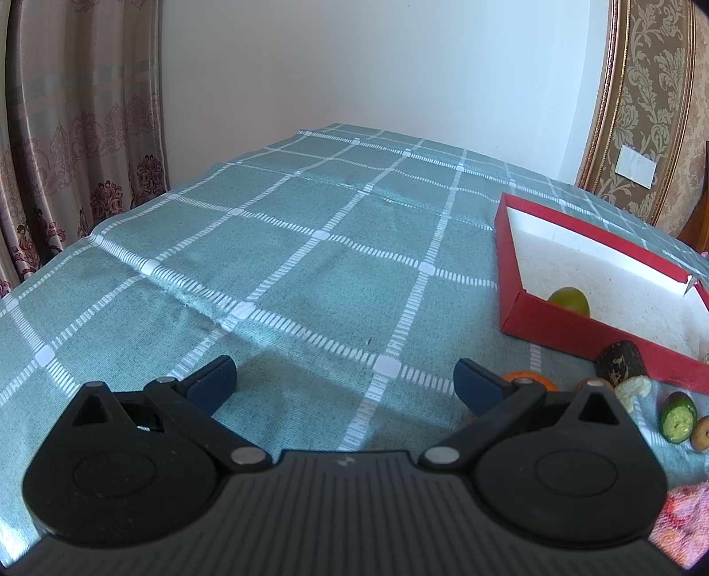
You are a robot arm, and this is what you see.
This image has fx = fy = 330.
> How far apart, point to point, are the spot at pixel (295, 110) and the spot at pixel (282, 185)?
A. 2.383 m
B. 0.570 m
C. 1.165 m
B. 0.570 m
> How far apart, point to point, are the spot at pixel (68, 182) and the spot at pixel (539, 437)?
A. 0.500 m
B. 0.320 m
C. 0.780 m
C. 0.780 m
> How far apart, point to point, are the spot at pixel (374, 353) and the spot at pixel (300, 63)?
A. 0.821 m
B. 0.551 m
A. 0.821 m
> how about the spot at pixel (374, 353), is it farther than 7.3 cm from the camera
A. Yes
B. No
A. Yes
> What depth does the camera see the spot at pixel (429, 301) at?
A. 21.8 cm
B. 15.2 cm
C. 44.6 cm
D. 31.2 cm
A. 21.8 cm
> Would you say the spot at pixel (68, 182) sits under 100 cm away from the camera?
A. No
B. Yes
B. Yes
